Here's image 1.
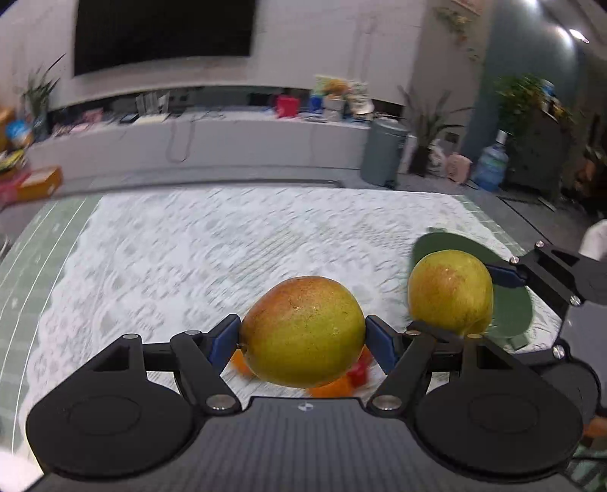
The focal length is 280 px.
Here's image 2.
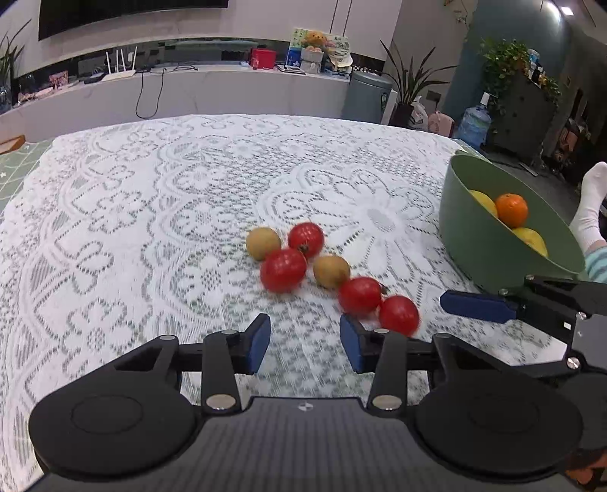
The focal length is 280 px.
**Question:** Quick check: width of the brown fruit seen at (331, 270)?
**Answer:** Around 0.027 metres

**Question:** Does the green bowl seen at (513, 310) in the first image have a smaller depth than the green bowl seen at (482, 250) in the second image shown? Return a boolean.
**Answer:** False

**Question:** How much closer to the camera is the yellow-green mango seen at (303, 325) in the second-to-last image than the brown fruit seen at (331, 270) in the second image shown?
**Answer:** 0.081 metres

